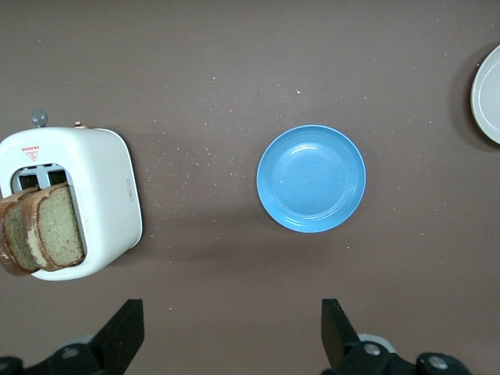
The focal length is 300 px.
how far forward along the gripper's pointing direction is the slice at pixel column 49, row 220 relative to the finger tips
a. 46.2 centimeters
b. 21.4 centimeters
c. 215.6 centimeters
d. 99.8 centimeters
b.
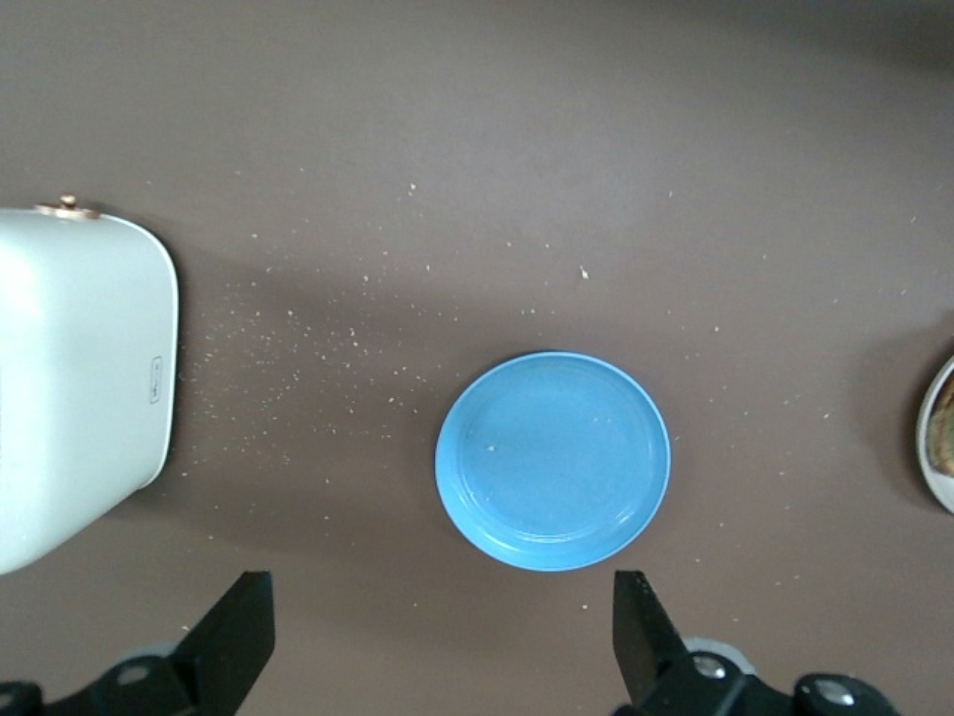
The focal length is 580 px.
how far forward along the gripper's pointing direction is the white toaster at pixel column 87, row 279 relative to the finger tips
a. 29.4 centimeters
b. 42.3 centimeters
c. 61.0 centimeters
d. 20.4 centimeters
d.
